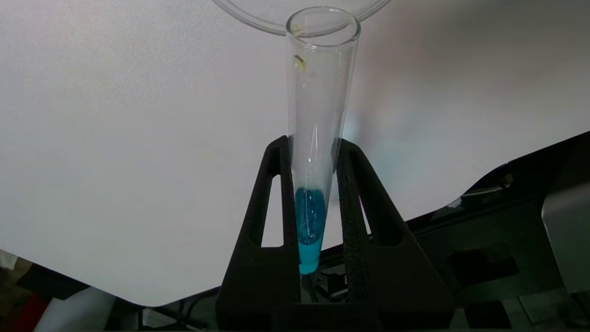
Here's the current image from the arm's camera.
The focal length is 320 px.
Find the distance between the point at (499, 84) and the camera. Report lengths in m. The camera is 0.177 metres from the point at (499, 84).
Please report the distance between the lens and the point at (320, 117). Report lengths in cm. Around 10.2 centimetres.
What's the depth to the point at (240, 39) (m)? 0.164 metres or so.
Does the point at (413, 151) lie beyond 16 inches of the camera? no
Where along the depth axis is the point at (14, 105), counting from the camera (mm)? Looks like 198 millimetres.
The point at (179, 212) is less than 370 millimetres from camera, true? yes
